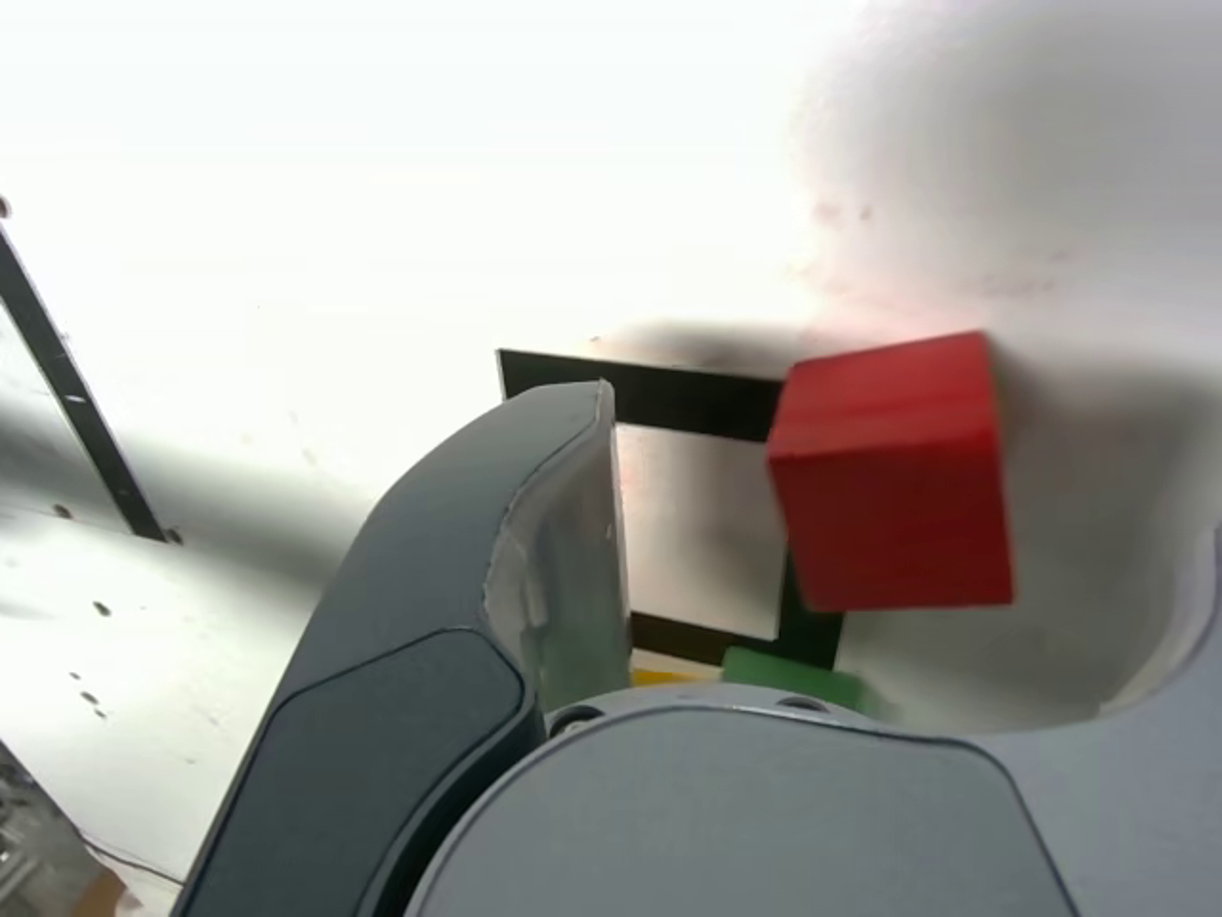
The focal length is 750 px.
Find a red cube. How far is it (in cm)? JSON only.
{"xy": [884, 453], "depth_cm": 13.3}
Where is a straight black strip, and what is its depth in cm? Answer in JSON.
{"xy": [669, 400], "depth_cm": 18.9}
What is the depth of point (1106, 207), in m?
0.134
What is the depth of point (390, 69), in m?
0.164
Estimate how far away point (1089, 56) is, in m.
0.123
